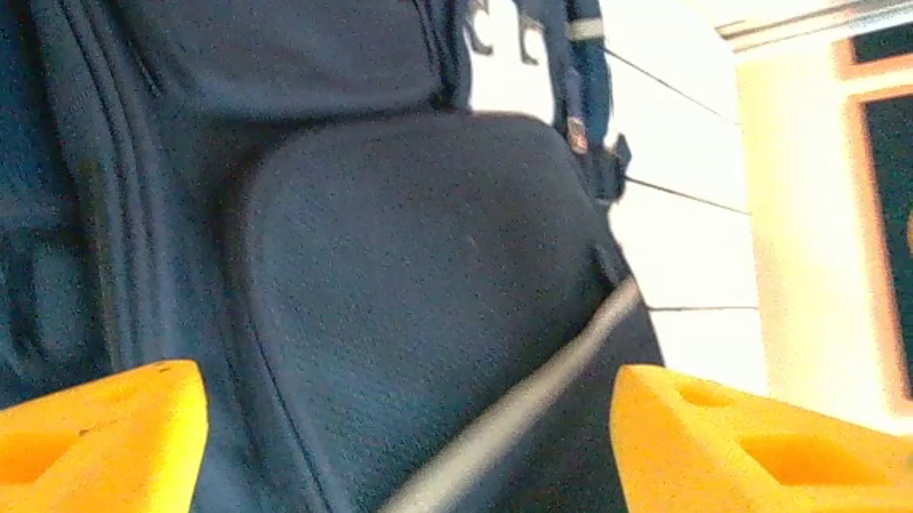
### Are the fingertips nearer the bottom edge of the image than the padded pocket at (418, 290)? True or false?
true

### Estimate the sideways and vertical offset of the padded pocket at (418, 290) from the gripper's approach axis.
right by 0.2 in, down by 2.2 in

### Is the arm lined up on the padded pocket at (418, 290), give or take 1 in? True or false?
false

